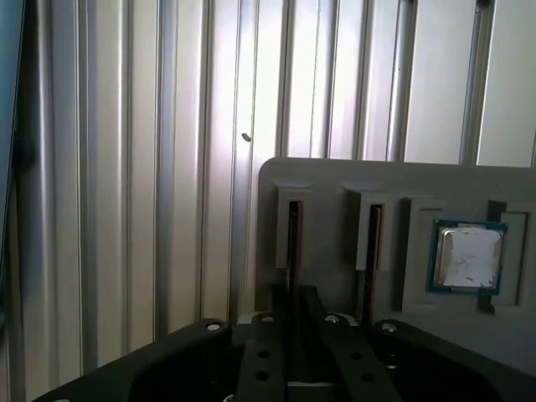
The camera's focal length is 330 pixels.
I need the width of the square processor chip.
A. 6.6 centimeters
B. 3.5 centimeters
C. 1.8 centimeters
B

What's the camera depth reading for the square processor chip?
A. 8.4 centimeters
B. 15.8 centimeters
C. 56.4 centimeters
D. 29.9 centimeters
B

